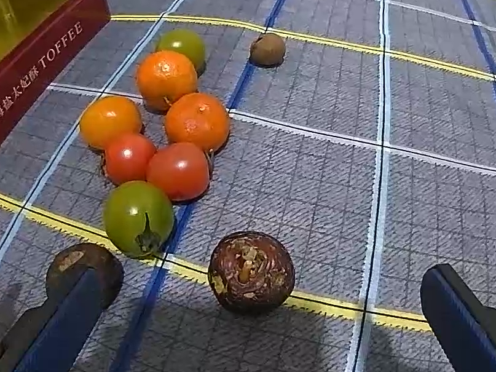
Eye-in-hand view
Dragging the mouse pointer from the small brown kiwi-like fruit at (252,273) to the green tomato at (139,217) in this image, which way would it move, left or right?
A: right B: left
B
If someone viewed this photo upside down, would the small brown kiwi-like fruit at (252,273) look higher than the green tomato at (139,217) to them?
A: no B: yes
B
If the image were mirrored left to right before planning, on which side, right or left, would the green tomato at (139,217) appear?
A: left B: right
B
